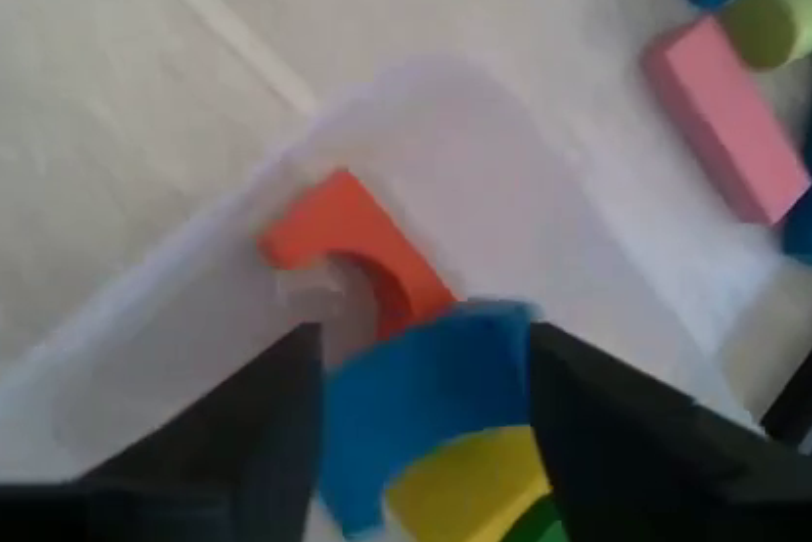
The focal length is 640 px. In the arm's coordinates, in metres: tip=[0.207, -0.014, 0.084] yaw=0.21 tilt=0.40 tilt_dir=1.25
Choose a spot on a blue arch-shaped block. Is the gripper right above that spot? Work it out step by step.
Blue arch-shaped block: pixel (433, 390)
Spot straight below the gripper: (399, 335)
Error right in the image ≈ 0.007 m
Error up in the image ≈ -0.012 m
Image right, in the arm's axes = (cos(yaw), sin(yaw)) = (cos(0.21), sin(0.21)) = (0.978, 0.208)
Image up, in the arm's axes = (-sin(yaw), cos(yaw)) = (-0.208, 0.978)
Move = error right · image right + error up · image up = 0.007 · (0.978, 0.208) + (-0.012) · (-0.208, 0.978) = (0.009, -0.010) m
Target = tip + move = (0.207, -0.014) + (0.009, -0.010) = (0.216, -0.024) m
Distance to move = √(0.009² + (-0.010)²) = 0.013 m
Lined up (within 0.02 m)? 0.013 < 0.02, so yes
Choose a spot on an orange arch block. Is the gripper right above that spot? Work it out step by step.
Orange arch block: pixel (337, 224)
Spot straight below the gripper: (399, 335)
Error right in the image ≈ -0.006 m
Error up in the image ≈ 0.024 m
Image right, in the arm's axes = (cos(yaw), sin(yaw)) = (cos(0.21), sin(0.21)) = (0.978, 0.208)
Image up, in the arm's axes = (-sin(yaw), cos(yaw)) = (-0.208, 0.978)
Move = error right · image right + error up · image up = -0.006 · (0.978, 0.208) + 0.024 · (-0.208, 0.978) = (-0.011, 0.022) m
Target = tip + move = (0.207, -0.014) + (-0.011, 0.022) = (0.196, 0.008) m
Distance to move = √((-0.011)² + 0.022²) = 0.025 m
Lined up (within 0.02 m)? 0.025 ≥ 0.02, so no
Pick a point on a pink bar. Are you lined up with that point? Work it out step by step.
Pink bar: pixel (701, 83)
Spot straight below the gripper: (399, 335)
Error right in the image ≈ 0.124 m
Error up in the image ≈ 0.075 m
Image right, in the arm's axes = (cos(yaw), sin(yaw)) = (cos(0.21), sin(0.21)) = (0.978, 0.208)
Image up, in the arm's axes = (-sin(yaw), cos(yaw)) = (-0.208, 0.978)
Move = error right · image right + error up · image up = 0.124 · (0.978, 0.208) + 0.075 · (-0.208, 0.978) = (0.106, 0.099) m
Target = tip + move = (0.207, -0.014) + (0.106, 0.099) = (0.313, 0.085) m
Distance to move = √(0.106² + 0.099²) = 0.145 m
Lined up (within 0.02 m)? 0.145 ≥ 0.02, so no
